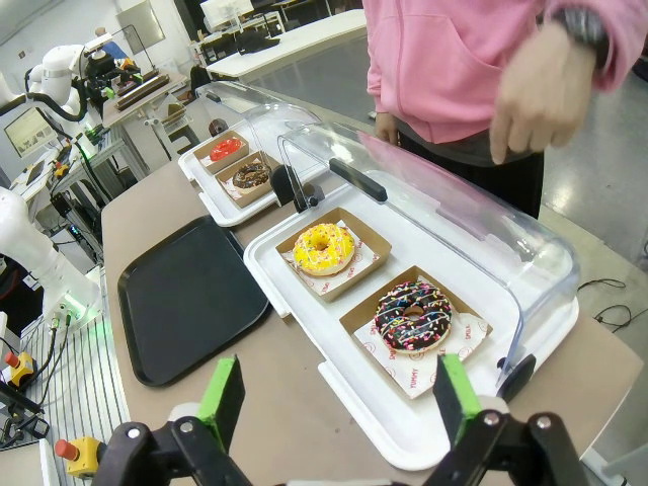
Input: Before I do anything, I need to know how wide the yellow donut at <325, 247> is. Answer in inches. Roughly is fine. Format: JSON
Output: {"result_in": 4}
